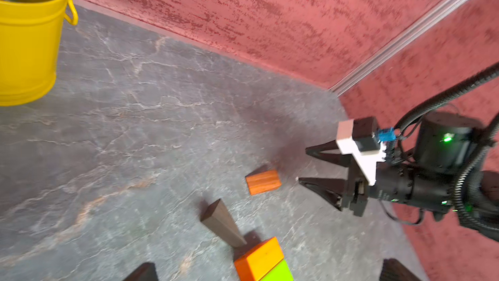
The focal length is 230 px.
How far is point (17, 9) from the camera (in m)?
0.158
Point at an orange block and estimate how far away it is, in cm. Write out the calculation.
Position in the image: (254, 265)
Endpoints: (239, 276), (280, 247)
Apparent size = √((280 − 239)² + (276 − 247)²) = 50 px
True size ≈ 6.5 cm
Distance from the camera = focal length × true size ÷ apparent size = 230 × 6.5 ÷ 50 = 29.9 cm
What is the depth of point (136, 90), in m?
0.319
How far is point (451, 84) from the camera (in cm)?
70.3
